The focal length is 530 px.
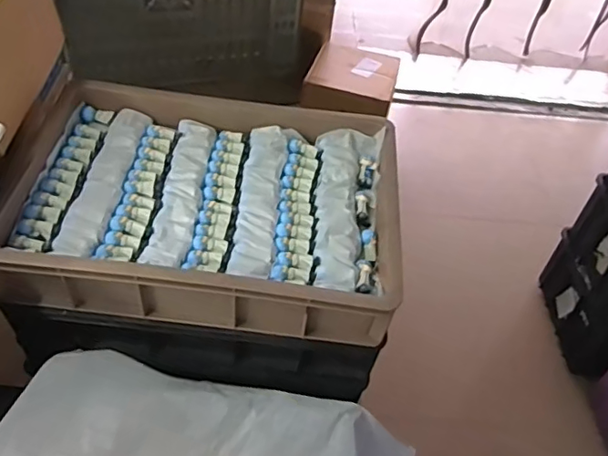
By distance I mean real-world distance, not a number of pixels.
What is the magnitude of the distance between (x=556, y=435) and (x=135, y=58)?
72.90 inches

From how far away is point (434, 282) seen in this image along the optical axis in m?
1.903

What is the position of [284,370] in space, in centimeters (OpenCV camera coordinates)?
(-3.1, 22.8, 85.4)

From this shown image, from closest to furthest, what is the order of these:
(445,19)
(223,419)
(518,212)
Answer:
(223,419)
(518,212)
(445,19)

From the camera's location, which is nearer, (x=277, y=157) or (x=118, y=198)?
(x=118, y=198)

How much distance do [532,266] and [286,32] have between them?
1.239 meters

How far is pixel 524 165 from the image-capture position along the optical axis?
7.175 ft

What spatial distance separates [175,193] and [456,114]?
72.51 inches

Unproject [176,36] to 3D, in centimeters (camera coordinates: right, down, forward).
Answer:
(-47.6, -71.2, 198.9)

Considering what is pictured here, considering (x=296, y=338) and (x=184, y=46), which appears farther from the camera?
(x=184, y=46)

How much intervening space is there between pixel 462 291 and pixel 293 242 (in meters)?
1.196

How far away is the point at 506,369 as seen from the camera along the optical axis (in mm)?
1647

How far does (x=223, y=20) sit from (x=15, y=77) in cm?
131.0

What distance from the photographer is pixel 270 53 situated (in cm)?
211.8

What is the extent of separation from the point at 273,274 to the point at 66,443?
33.6cm

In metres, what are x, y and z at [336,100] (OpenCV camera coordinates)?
(0.117, -0.454, 1.905)

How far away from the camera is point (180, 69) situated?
6.888 ft

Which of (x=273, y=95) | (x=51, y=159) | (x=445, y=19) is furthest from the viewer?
(x=445, y=19)

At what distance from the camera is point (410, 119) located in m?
2.353

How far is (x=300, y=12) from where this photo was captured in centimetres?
200.8

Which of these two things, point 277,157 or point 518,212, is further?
point 518,212

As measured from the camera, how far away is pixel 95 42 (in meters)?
1.868

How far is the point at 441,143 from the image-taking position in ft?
7.439
